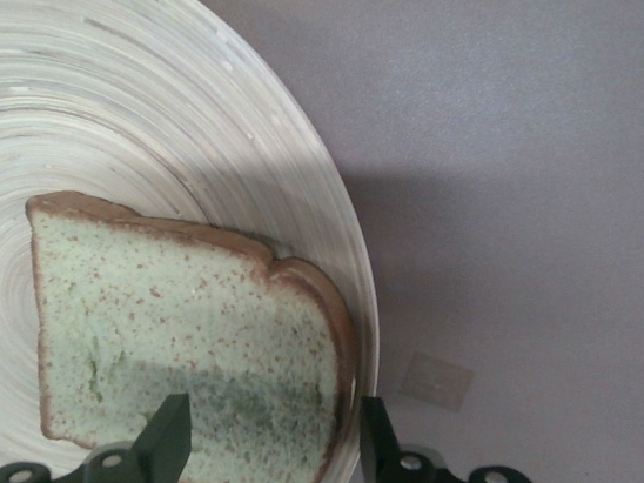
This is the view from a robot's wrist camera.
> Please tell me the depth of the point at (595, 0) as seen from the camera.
17.4 centimeters
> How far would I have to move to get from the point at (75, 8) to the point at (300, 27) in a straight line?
8.3 centimeters
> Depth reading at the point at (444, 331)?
20.6 centimeters
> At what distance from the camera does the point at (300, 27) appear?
18.7 centimeters
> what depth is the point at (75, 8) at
15.9 centimeters
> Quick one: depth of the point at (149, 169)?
18.5 centimeters
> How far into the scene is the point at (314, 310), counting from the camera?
14.9 centimeters
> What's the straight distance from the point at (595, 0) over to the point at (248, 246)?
15.8 centimeters
